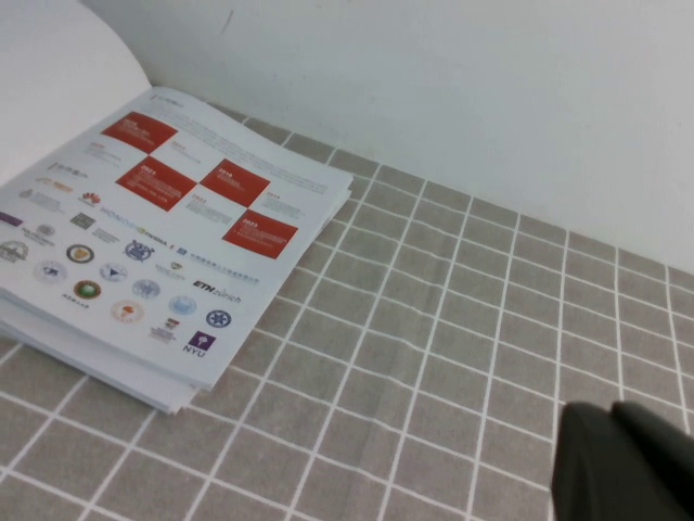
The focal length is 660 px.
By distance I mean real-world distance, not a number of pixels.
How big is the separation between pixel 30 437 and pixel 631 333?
43.8 centimetres

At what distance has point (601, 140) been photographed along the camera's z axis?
565 millimetres

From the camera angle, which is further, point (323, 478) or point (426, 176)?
point (426, 176)

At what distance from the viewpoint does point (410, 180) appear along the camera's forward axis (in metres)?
0.622

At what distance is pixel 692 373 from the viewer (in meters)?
0.515

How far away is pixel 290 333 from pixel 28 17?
0.322 m

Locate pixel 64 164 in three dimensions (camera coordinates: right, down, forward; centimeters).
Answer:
(-21.0, -8.3, 49.6)

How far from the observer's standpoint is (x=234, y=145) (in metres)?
0.579

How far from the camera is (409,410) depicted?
1.392 ft

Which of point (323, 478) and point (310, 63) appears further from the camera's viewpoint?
point (310, 63)

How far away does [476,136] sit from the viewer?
23.34 inches

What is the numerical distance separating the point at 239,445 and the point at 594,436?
30.3 cm

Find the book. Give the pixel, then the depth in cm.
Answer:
[163,228], 47.9 cm

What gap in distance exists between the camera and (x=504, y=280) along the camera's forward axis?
546mm

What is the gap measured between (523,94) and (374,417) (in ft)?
1.019

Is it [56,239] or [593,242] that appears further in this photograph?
[593,242]

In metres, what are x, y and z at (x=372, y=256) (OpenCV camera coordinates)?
(0.022, -0.015, 0.528)

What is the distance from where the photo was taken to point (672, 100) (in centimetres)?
52.9
